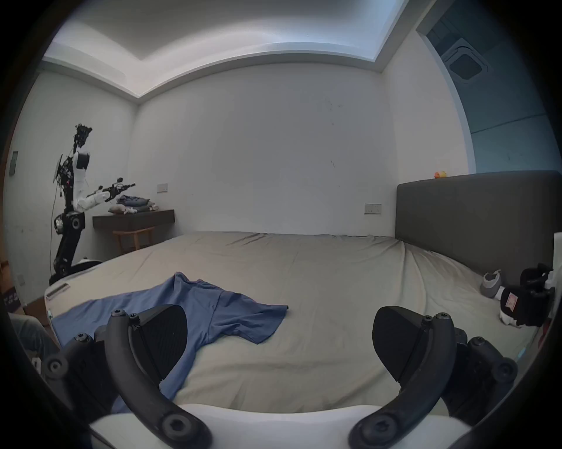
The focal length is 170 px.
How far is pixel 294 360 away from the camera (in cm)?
25.7

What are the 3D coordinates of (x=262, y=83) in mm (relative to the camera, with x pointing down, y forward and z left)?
(-1448, 1292, 193)

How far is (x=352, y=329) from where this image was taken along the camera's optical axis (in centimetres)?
33.1

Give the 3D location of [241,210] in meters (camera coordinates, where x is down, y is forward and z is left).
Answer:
(-0.138, 1.495, 0.364)

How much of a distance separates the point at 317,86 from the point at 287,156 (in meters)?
0.836

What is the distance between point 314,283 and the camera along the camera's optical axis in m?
0.595

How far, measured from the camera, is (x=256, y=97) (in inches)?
52.00

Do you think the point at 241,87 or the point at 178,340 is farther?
the point at 241,87

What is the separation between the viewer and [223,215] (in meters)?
1.518

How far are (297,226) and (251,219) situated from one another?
0.417 m

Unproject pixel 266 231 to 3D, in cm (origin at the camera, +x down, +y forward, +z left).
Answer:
(5.2, 150.2, 13.2)

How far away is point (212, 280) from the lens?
0.592 m

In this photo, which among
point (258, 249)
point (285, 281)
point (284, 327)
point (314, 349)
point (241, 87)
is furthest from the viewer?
point (241, 87)

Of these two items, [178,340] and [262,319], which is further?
[262,319]

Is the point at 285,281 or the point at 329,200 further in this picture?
the point at 329,200

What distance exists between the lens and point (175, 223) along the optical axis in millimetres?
1582

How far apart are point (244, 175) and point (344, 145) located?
948 millimetres

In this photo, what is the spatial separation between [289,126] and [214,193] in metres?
0.931

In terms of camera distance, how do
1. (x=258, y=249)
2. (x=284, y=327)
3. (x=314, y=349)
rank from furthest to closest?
(x=258, y=249) > (x=284, y=327) > (x=314, y=349)

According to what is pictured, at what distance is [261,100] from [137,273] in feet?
5.552

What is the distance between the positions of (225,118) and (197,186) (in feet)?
2.446

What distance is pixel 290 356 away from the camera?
10.62 inches

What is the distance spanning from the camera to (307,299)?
486 mm
